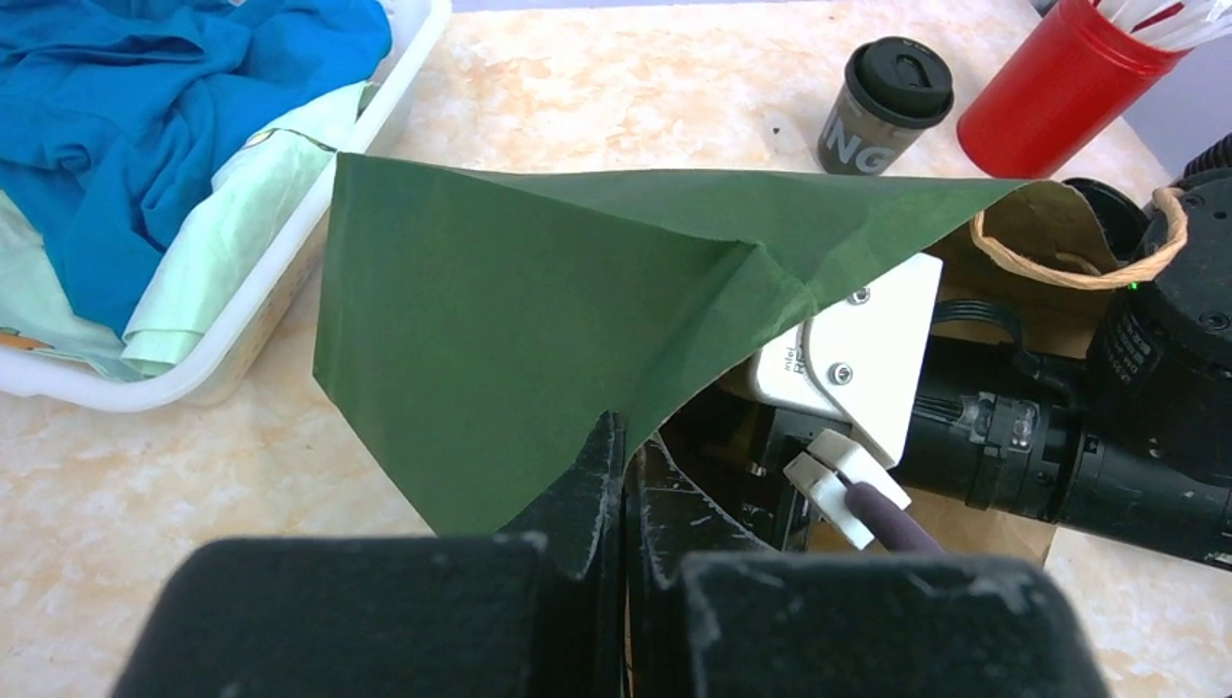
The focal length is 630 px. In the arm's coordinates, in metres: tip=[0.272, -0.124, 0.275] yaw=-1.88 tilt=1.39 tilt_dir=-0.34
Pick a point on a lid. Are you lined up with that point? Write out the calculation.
Lid: at (900, 80)
Going straight down, the gripper lands at: (626, 430)
Error right in the picture ≈ 0.234 m
Error up in the picture ≈ 0.359 m
Picture right, in the arm's axes = (cos(yaw), sin(yaw)) = (cos(-1.88), sin(-1.88)) = (-0.304, -0.953)
Picture up, in the arm's axes = (-sin(yaw), cos(yaw)) = (0.953, -0.304)
Move = error right * picture right + error up * picture up = 0.234 * (-0.304, -0.953) + 0.359 * (0.953, -0.304) = (0.271, -0.332) m
New position = tip + move = (0.272, -0.124) + (0.271, -0.332) = (0.543, -0.456) m
Length of the move = sqrt(0.271^2 + (-0.332)^2) = 0.429 m
Lined up (within 0.02 m)? 0.429 >= 0.02, so no
